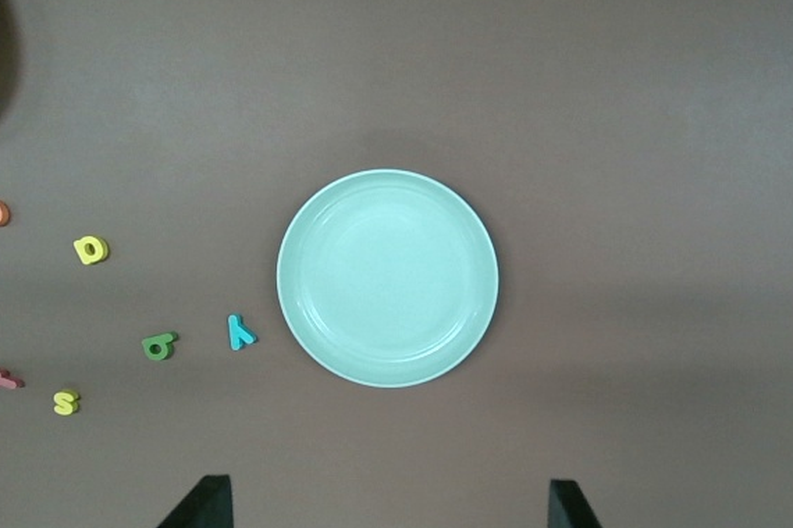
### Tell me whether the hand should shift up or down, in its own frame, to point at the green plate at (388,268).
up

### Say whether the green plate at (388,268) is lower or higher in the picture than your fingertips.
higher

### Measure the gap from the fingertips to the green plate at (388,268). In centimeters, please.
approximately 34.7 centimeters

